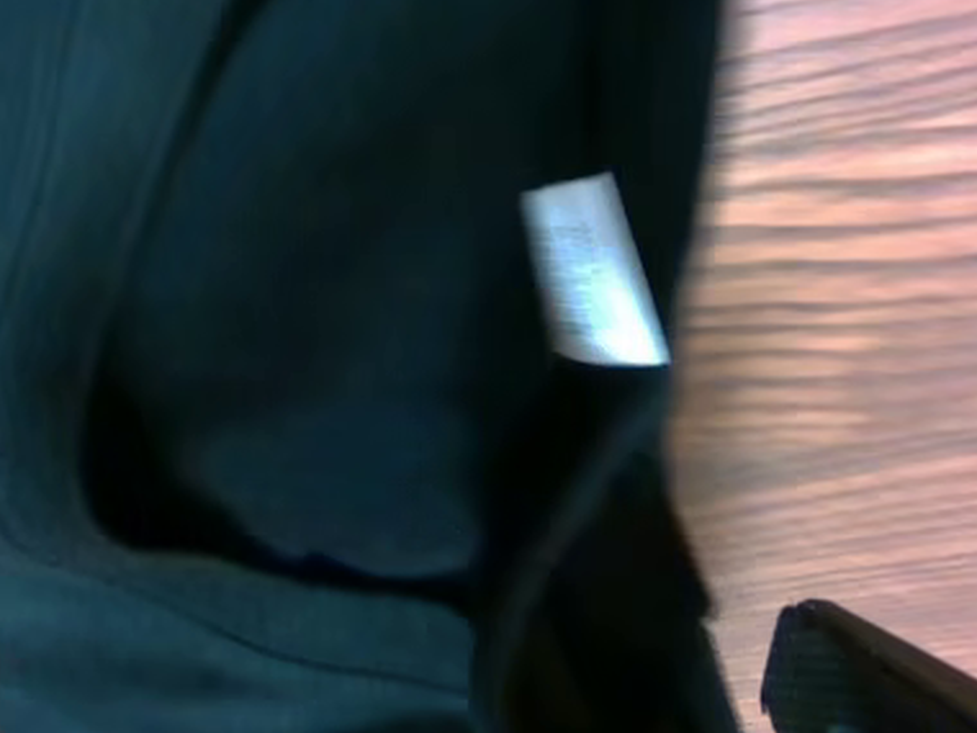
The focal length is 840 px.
Input: where's the garment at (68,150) from the tool tip, lateral vertical and depth
Use a full sentence.
Output: Relative to the gripper's fingertips, the garment is positioned 65 mm left, 34 mm up and 101 mm forward.
